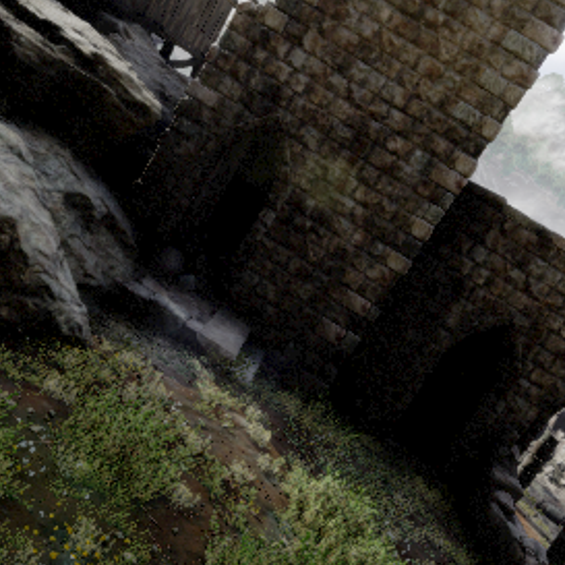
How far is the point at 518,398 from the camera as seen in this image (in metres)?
15.8

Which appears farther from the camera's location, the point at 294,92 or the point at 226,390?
the point at 294,92

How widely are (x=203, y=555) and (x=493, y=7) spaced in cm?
1164

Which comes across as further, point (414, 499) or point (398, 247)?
point (398, 247)

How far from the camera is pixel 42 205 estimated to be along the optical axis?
1062 centimetres

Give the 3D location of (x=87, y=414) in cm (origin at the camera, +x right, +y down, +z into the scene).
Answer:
(-223, 149, 761)

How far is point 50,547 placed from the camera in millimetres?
5543

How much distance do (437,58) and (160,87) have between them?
8.67 metres

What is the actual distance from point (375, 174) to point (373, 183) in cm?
18

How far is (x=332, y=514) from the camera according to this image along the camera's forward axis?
940cm

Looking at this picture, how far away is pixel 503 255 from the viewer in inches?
599

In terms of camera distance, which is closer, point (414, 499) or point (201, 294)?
point (414, 499)

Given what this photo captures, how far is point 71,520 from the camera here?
19.8 feet

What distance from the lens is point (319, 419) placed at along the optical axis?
12.8m

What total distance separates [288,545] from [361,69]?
9.59 metres

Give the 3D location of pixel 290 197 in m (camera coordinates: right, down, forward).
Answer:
(0.17, -1.88, 14.29)

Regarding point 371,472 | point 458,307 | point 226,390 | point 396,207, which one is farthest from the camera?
point 458,307

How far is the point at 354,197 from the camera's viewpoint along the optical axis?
14.2 metres

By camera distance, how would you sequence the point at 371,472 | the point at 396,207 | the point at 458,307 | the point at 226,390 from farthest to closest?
the point at 458,307
the point at 396,207
the point at 371,472
the point at 226,390

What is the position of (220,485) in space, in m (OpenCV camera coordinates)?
(-0.79, 2.54, 8.50)

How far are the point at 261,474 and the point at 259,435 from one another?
1.20m

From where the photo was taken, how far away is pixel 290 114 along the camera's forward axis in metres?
14.0

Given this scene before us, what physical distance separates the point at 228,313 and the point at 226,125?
4.08 m
